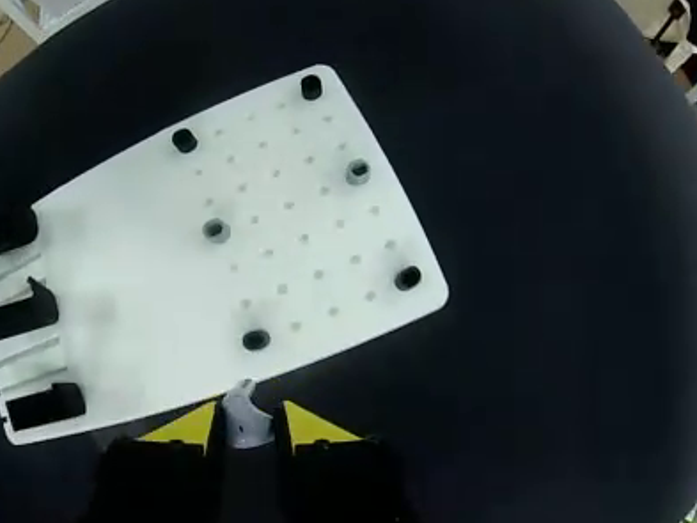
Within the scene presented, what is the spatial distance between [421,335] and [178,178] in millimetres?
159

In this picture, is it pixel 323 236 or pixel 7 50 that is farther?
pixel 7 50

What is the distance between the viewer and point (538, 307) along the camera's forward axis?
0.648ft

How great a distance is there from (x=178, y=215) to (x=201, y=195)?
0.055 ft

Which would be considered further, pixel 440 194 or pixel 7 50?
pixel 7 50

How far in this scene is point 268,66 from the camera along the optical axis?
0.21m

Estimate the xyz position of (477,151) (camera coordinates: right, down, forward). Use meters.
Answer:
(0.080, -0.065, 0.210)

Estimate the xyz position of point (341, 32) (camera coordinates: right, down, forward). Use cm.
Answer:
(0.3, -15.4, 22.1)

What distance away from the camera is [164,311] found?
0.18 m

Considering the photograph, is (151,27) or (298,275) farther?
(151,27)

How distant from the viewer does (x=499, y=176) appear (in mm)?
209

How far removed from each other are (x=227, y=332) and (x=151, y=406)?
62 millimetres

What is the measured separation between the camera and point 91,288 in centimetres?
17.9

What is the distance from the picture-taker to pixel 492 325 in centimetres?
19.4

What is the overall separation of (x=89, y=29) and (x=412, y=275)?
32.6 centimetres

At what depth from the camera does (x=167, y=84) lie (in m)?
0.21

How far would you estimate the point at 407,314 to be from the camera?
0.19 metres

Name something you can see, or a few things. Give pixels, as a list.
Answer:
- earbud (243, 415)
